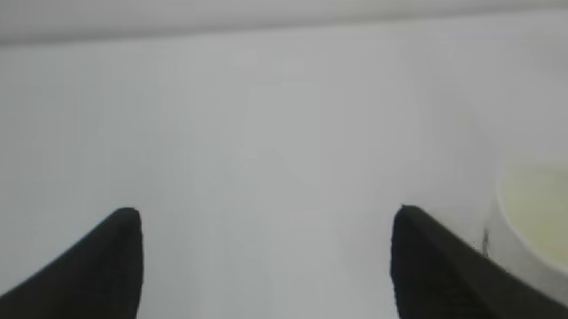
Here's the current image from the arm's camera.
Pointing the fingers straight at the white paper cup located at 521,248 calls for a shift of 0.167 m right and 0.118 m down.
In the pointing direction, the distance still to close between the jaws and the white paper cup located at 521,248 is 0.160 m.
